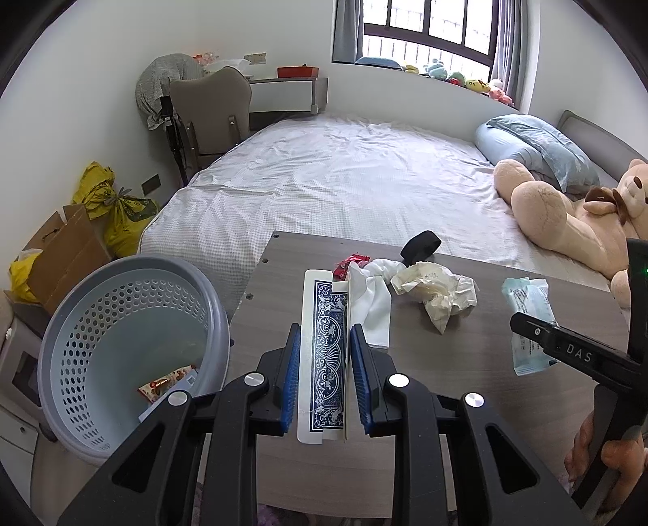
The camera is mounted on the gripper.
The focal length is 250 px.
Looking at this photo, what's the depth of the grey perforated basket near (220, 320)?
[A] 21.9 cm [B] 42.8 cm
[A]
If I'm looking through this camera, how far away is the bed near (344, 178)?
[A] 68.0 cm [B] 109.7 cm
[A]
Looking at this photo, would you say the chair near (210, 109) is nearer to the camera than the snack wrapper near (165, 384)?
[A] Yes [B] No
[B]
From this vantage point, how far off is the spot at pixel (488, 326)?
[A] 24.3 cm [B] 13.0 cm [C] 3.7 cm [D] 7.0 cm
[A]
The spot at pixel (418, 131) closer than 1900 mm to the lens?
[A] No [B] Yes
[B]
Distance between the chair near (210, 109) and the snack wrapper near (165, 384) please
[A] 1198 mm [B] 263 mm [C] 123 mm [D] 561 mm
[A]
